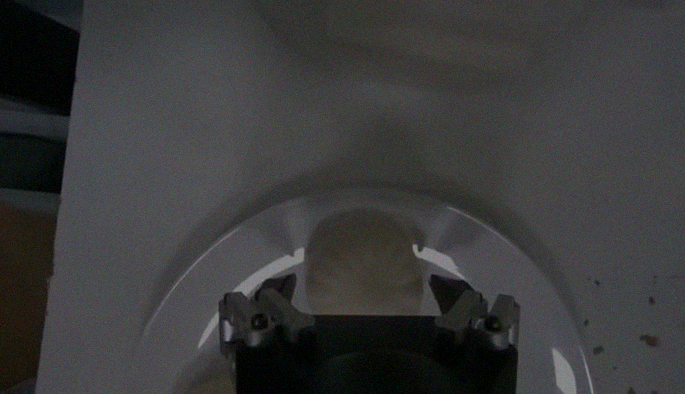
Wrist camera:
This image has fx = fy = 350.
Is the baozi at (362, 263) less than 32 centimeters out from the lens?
Yes.
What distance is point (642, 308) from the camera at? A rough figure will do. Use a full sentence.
The picture puts point (642, 308) at a depth of 26 centimeters.
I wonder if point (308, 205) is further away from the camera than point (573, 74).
No.
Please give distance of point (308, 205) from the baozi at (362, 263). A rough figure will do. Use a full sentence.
The segment joining point (308, 205) and the baozi at (362, 263) has a length of 6 centimeters.
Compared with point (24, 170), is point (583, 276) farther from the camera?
No.
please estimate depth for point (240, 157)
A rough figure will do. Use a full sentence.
Measured from the camera, point (240, 157) is 26 centimeters away.
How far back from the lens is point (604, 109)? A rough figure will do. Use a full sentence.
The camera is separated from point (604, 109) by 27 centimeters.
